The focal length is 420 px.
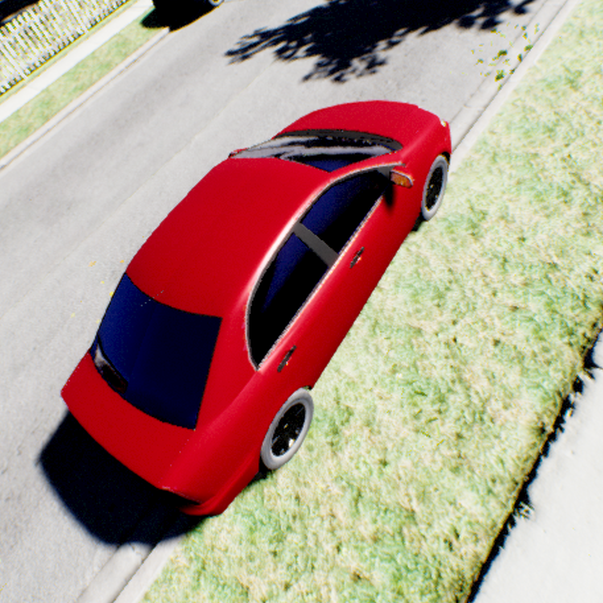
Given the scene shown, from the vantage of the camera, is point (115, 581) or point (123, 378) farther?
point (115, 581)

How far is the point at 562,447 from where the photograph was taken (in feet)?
11.5

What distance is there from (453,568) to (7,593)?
4002mm

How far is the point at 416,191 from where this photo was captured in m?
4.28

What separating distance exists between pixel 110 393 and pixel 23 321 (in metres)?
3.58

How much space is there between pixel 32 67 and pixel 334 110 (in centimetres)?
1171

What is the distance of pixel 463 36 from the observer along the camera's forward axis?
22.9 feet

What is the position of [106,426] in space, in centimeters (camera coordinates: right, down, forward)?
(-153, 97, 321)

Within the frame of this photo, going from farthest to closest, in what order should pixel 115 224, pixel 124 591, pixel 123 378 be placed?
pixel 115 224, pixel 124 591, pixel 123 378

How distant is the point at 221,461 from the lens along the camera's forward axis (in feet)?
10.00

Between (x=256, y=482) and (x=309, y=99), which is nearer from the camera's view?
(x=256, y=482)

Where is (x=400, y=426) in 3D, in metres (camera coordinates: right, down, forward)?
(0.83, 1.07, 3.83)

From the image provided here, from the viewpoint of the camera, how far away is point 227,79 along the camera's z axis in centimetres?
824

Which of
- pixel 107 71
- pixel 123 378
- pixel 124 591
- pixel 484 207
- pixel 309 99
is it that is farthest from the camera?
pixel 107 71

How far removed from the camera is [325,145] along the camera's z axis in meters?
4.23

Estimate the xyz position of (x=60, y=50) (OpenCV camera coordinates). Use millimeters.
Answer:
(-7655, -7945, 12172)

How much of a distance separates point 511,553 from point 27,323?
6.18 meters

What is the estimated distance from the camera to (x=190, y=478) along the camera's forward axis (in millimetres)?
2927

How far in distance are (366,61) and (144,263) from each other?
19.5 feet

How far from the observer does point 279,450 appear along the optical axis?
3.65m

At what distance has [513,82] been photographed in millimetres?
5892

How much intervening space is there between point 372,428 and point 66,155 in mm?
8287

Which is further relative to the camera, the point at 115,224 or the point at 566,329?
the point at 115,224
